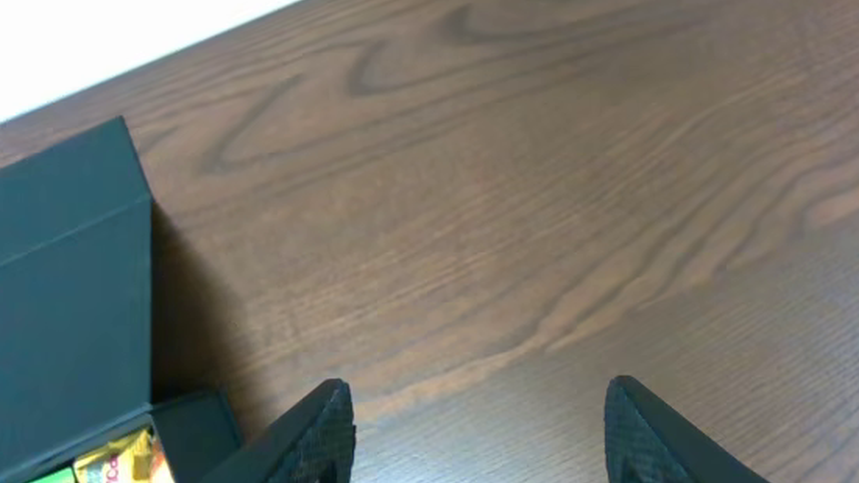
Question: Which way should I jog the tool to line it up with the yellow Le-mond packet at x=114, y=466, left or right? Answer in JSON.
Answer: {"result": "left"}

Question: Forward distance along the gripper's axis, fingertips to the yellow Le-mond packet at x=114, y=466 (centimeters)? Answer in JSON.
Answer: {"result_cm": 17.2}

